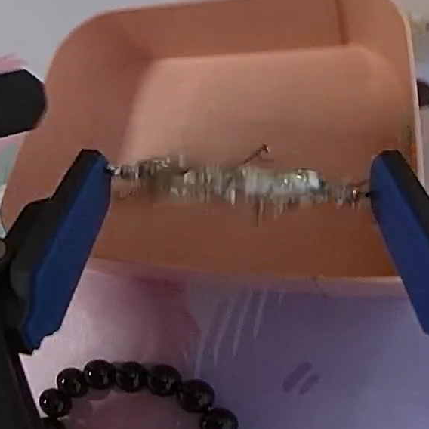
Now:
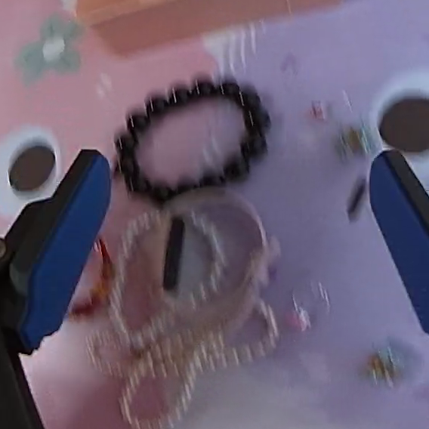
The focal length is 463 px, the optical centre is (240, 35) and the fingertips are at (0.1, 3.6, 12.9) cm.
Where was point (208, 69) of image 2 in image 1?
[183, 343]
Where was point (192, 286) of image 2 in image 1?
out of view
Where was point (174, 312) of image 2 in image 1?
out of view
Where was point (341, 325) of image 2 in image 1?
out of view
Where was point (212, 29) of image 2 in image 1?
[209, 269]
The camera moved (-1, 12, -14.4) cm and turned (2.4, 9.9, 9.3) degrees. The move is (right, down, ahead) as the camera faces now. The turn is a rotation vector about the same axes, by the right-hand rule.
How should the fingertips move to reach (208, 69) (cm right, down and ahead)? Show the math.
In image 1: (183, 343)
Lens distortion: too large to triangulate
Estimated depth ≈ 30.0 cm
Right of the camera = (x − centre x) × depth ÷ focal length = (208 − 240) × 30.0 ÷ 463 = -2.1 cm
Down from the camera = (y − centre y) × depth ÷ focal length = (69 − 35) × 30.0 ÷ 463 = 2.2 cm
From the fingertips = (right, down, depth) − fingertips = (-2.1, 2.2, 30.0) − (0.1, 3.6, 12.9) = (-2.2, -1.4, 17.1) cm
Between the fingers? no
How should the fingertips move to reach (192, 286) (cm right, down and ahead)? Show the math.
In image 1: out of view, so can't triangulate
Estimated depth ≈ 21.4 cm
Right of the camera ≈ -2.4 cm
Down from the camera ≈ 13.0 cm
From the fingertips = (right, down, depth) − fingertips = (-2.4, 13.0, 21.4) − (0.1, 3.6, 12.9) = (-2.5, 9.4, 8.5) cm
Between the fingers? no
